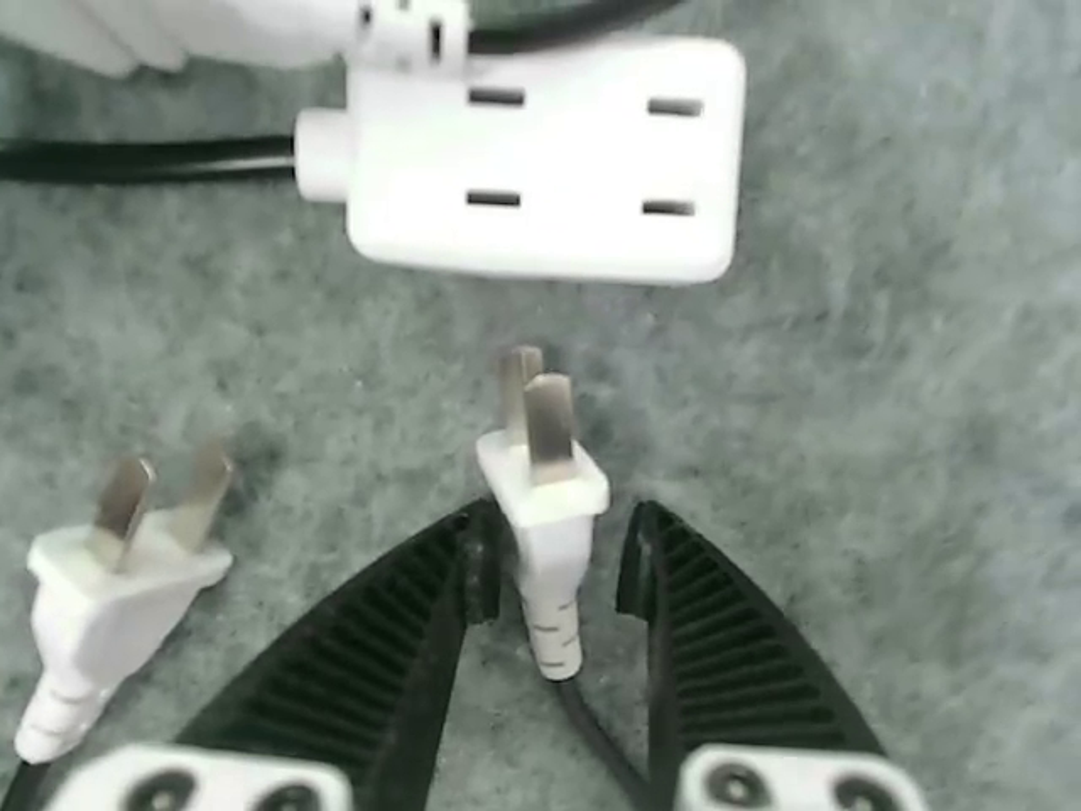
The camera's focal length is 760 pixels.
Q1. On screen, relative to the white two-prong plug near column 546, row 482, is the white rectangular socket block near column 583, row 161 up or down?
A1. up

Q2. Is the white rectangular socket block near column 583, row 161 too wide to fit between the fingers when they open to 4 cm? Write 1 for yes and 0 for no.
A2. 0

